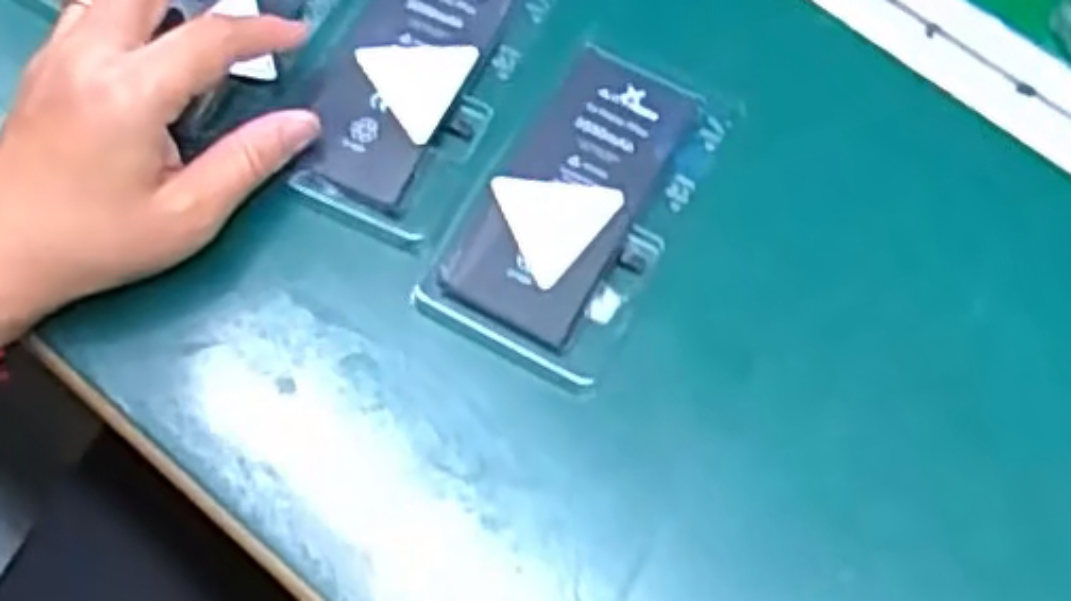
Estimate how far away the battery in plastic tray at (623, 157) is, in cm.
47.9
